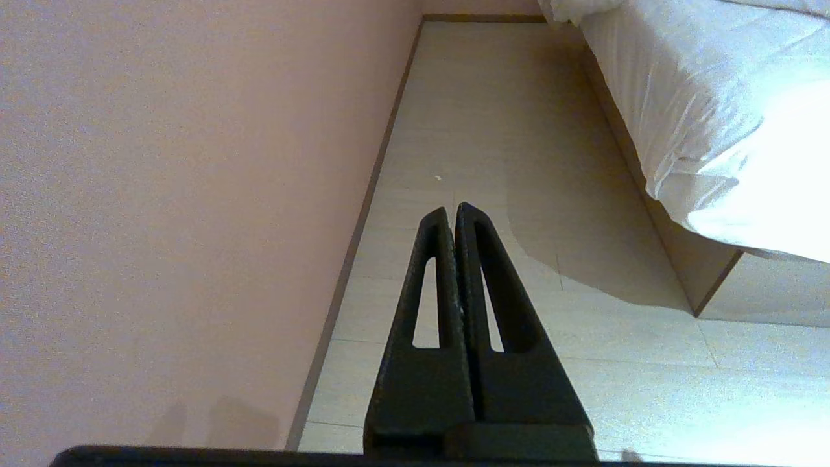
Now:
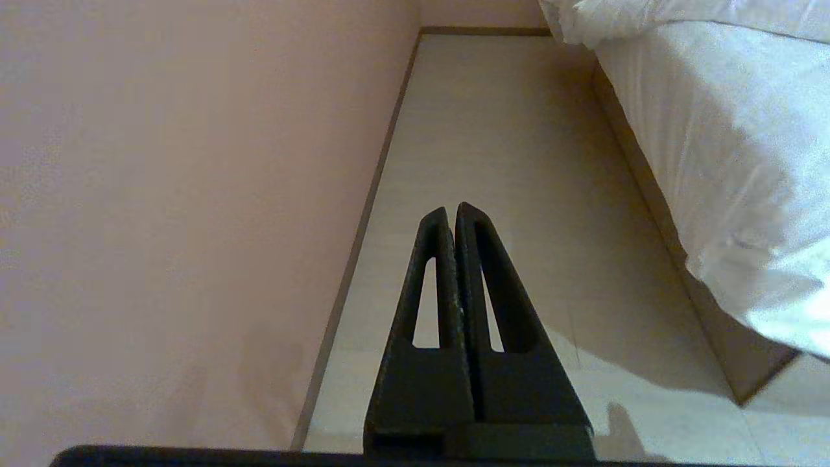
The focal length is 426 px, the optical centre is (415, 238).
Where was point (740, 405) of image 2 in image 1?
[696, 315]
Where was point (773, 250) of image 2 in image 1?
[703, 158]
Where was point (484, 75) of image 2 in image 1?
[483, 56]
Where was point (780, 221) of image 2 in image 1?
[707, 133]
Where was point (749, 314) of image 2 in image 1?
[690, 216]
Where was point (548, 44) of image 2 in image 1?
[544, 29]
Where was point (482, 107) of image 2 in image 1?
[481, 84]
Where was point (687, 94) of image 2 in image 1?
[648, 50]
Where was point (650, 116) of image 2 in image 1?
[622, 75]
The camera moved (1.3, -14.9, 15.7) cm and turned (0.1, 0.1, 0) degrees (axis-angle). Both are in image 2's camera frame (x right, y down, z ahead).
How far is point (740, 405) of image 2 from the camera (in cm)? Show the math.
Same point in image 1: (696, 315)
Lens distortion: small
Without the rotation = (696, 315) rotated by (-0.1, -0.1, 0) degrees = (695, 316)
Shift in y = 316 - 405 = -89 px
Pixels from centre = 316 - 238 = 78 px
Depth = (focal length * move down - pixels from centre * move ahead) / shift = (426 * (-14.9) - 78 * 15.7) / (-89) = (-6347.4 - 1224.6) / (-89) = -7572 / (-89) = 85.1 cm
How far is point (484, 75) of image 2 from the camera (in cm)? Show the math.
Same point in image 1: (483, 56)
Lens distortion: small
Without the rotation = (483, 56) rotated by (-0.1, -0.1, 0) degrees = (482, 57)
Shift in y = 57 - 75 = -18 px
Pixels from centre = 57 - 238 = -181 px
Depth = (focal length * move down - pixels from centre * move ahead) / shift = (426 * (-14.9) - (-181) * 15.7) / (-18) = (-6347.4 - (-2841.7)) / (-18) = -3505.7 / (-18) = 194.8 cm
